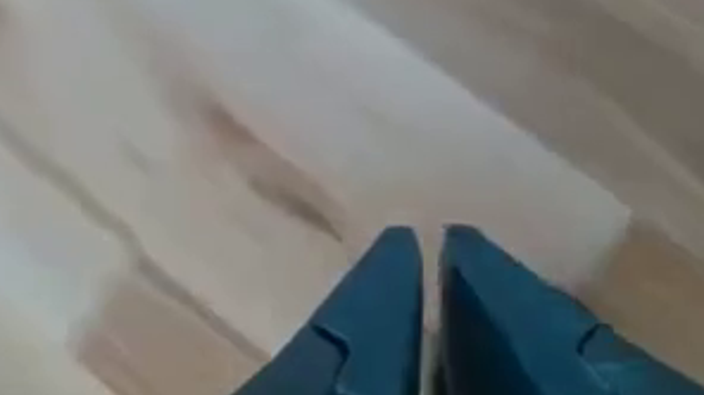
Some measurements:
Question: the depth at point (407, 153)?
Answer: Roughly 0.202 m.

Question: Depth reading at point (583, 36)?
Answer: Approximately 0.186 m.

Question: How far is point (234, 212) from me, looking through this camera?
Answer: About 0.217 m from the camera.

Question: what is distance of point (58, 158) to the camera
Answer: Roughly 0.229 m.

